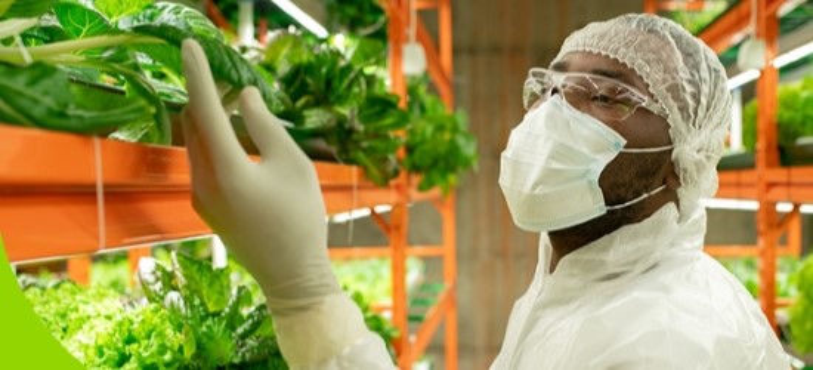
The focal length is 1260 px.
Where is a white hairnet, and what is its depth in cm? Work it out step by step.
Position in the image: (671, 89)
Endpoints: (623, 15), (716, 190)
Span in pixels = √((716 − 623)² + (190 − 15)²) = 198 px
Actual span ≈ 19.4 cm
Distance from the camera = focal length × actual span ÷ span in pixels = 1260 × 19.4 ÷ 198 = 123.5 cm
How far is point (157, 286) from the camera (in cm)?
121.3
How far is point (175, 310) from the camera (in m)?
1.157
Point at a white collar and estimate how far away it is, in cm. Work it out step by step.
Position in the image: (626, 249)
Endpoints: (544, 277), (704, 222)
Span in pixels = √((704 − 544)² + (277 − 222)²) = 169 px
Actual span ≈ 16.5 cm
Distance from the camera = focal length × actual span ÷ span in pixels = 1260 × 16.5 ÷ 169 = 123.0 cm
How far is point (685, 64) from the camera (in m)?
1.234
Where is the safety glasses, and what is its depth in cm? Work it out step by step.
Position in the image: (587, 93)
Endpoints: (525, 82), (662, 110)
Span in pixels = √((662 − 525)² + (110 − 82)²) = 140 px
Actual span ≈ 13.6 cm
Distance from the camera = focal length × actual span ÷ span in pixels = 1260 × 13.6 ÷ 140 = 122.4 cm
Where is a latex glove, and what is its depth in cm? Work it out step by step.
Position in the image: (256, 193)
Endpoints: (185, 42), (312, 302)
Span in pixels = √((312 − 185)² + (302 − 42)²) = 289 px
Actual span ≈ 20.4 cm
Distance from the camera = focal length × actual span ÷ span in pixels = 1260 × 20.4 ÷ 289 = 88.9 cm
